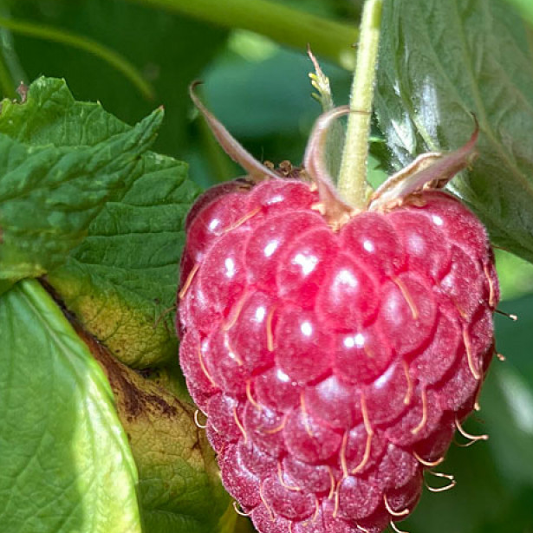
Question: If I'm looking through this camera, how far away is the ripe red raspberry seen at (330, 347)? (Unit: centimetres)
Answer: Around 10.6 centimetres.

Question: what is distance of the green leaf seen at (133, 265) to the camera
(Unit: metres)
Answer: Close to 0.118 metres.

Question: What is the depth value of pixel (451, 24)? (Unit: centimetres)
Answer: Close to 10.8 centimetres.

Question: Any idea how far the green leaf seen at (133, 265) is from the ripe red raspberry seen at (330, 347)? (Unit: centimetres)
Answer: ~1.9 centimetres

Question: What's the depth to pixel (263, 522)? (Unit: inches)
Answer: Approximately 4.4 inches.

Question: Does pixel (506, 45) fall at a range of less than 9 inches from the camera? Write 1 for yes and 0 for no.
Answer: 1

